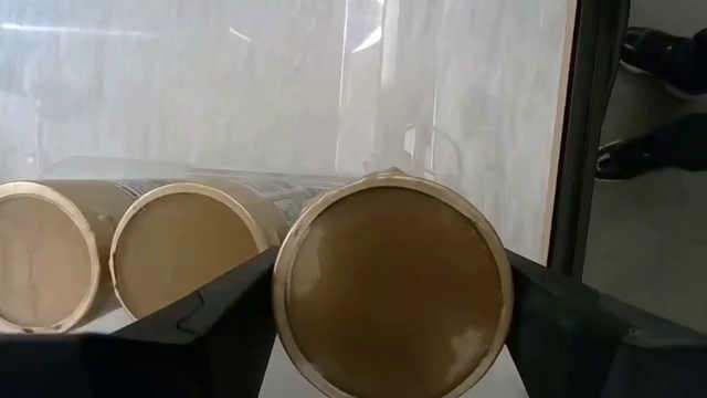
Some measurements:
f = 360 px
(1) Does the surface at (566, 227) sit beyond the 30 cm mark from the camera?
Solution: no
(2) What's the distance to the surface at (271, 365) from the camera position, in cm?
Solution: Approximately 25.3 cm.
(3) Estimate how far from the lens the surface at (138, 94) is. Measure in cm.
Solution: Approximately 24.3 cm.
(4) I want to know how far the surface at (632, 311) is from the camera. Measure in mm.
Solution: It's roughly 67 mm from the lens.
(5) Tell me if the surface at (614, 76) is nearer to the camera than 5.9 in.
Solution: no
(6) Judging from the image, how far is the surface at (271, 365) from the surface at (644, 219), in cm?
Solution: Roughly 114.1 cm in a straight line.
